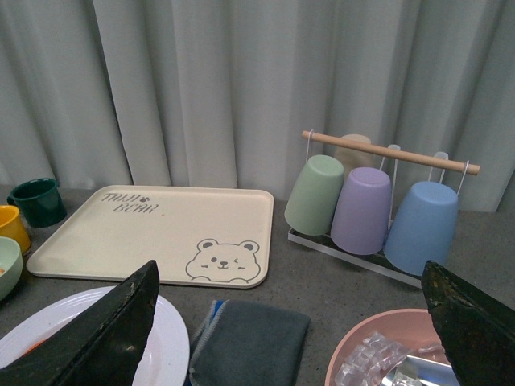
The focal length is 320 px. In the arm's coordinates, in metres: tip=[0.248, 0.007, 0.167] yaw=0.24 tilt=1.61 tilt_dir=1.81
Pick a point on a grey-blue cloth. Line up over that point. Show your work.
Grey-blue cloth: at (247, 343)
Where the gripper would land: below the image
Offset right in the image ~ -0.027 m
Offset up in the image ~ 0.170 m
Image right, in the arm's axes = (cos(yaw), sin(yaw)) = (cos(0.24), sin(0.24)) = (0.971, 0.238)
Image up, in the arm's axes = (-sin(yaw), cos(yaw)) = (-0.238, 0.971)
Move = offset right * image right + offset up * image up = -0.027 * (0.971, 0.238) + 0.170 * (-0.238, 0.971) = (-0.067, 0.159) m
Goal = tip + move = (0.248, 0.007) + (-0.067, 0.159) = (0.181, 0.166) m
Distance to move = sqrt((-0.067)**2 + 0.159**2) = 0.173 m
Lined up to begin with (within 0.02 m)? 0.173 >= 0.02, so no
